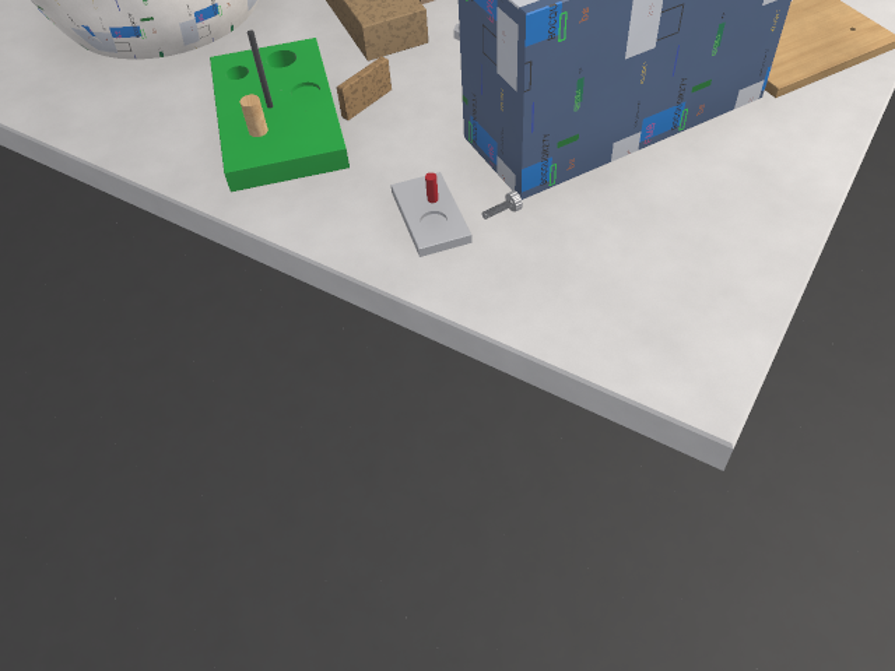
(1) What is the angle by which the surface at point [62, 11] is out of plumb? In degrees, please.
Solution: about 13 deg
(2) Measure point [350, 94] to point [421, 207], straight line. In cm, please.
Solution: about 13.3 cm
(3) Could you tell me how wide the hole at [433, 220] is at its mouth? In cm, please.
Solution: about 1.9 cm
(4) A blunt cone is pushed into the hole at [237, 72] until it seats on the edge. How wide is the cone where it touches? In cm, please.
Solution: about 1.9 cm
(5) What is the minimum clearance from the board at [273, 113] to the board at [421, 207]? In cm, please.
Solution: about 4.5 cm
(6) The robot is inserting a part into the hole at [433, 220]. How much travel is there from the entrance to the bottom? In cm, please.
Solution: about 0.3 cm
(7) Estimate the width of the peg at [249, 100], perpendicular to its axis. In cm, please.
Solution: about 1.5 cm
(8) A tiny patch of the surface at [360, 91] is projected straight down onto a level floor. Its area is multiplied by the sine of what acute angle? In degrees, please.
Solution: about 0 deg
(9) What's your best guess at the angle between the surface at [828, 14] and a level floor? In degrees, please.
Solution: about 0 deg
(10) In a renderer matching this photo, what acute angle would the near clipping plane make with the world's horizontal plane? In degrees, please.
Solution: about 38 deg
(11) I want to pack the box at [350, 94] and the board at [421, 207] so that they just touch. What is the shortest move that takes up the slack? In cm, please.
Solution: about 9.5 cm
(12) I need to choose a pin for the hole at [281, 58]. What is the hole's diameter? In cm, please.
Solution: about 2.6 cm
